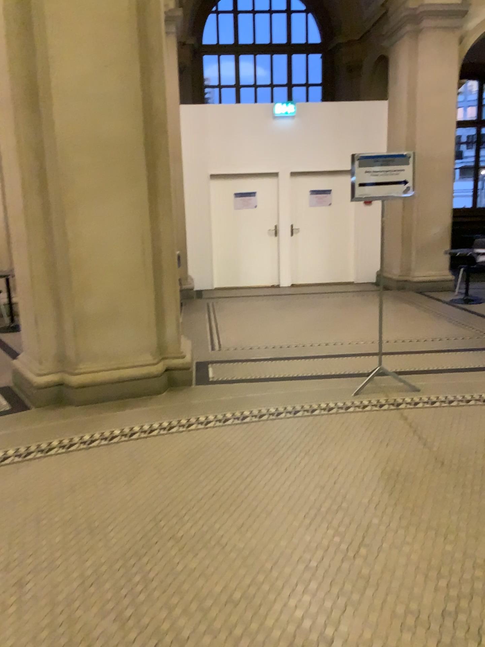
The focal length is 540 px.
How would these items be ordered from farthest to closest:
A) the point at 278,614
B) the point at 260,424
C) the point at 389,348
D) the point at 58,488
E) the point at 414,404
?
the point at 389,348 > the point at 414,404 > the point at 260,424 > the point at 58,488 > the point at 278,614

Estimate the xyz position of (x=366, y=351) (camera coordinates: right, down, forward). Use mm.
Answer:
(1140, 319, 4898)

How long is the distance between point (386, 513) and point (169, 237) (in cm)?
263

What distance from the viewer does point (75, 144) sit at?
372cm

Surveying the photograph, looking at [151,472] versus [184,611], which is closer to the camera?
[184,611]

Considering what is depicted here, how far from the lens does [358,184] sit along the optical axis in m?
3.85

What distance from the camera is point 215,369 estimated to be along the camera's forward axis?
4.63 metres

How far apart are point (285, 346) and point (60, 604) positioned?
3.31 metres

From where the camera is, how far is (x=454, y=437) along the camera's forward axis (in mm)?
3209

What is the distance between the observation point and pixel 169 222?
4.21 metres

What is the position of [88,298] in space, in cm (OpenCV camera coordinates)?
(-112, -13, 394)

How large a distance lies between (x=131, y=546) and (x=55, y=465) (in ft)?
3.19

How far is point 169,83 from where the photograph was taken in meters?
3.98

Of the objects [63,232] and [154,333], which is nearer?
[63,232]

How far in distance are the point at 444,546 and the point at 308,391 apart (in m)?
2.01

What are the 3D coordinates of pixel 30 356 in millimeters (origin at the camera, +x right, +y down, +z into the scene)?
(-1602, 303, 4070)

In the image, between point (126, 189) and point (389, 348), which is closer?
point (126, 189)

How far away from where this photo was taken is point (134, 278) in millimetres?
4039

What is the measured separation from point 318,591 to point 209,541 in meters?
0.53

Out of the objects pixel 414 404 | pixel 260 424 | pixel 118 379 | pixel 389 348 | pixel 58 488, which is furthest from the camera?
pixel 389 348

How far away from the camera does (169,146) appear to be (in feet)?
13.4

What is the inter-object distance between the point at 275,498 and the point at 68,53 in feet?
10.3

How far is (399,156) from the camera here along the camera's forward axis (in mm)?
3875
